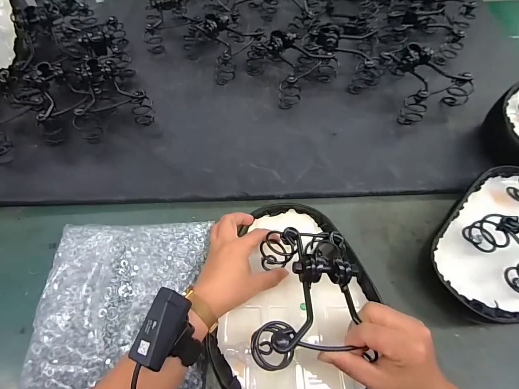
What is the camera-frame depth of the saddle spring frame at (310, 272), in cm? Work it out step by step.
Opposite edges: (286, 227), (286, 367)
Actual size across the view ≈ 16.1 cm
Size in pixels = 367 − 227 = 140 px
Focal length ≈ 300 px
Distance = focal length × actual size ÷ size in pixels = 300 × 16.1 ÷ 140 = 34.5 cm
